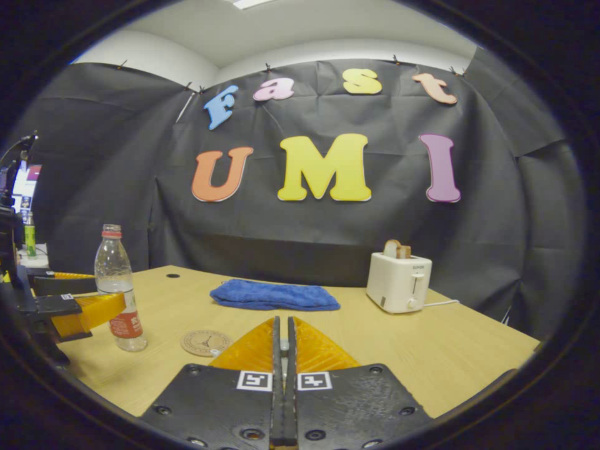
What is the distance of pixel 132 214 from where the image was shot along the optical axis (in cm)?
69.5

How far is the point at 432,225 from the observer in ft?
2.133

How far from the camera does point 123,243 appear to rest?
658mm

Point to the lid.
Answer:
[283,345]

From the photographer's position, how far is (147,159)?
0.739m

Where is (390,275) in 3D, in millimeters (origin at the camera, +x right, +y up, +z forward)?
(240, -141, 488)

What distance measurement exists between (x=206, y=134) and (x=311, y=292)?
96.7 cm

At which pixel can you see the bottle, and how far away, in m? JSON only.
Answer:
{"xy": [116, 287], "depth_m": 0.183}

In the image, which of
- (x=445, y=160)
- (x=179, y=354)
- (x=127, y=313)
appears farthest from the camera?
(x=445, y=160)

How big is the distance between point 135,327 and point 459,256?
0.955 meters

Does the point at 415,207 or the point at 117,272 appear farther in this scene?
the point at 415,207

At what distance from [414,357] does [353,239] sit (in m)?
0.511

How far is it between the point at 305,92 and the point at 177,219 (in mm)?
914

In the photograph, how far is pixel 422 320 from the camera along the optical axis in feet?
1.328

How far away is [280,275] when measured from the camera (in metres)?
0.780

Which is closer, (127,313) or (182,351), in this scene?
(127,313)

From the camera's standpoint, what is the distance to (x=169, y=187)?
0.807 meters

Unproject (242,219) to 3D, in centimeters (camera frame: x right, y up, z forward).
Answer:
(-23.2, 3.1, 81.6)

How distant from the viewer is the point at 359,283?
728 millimetres
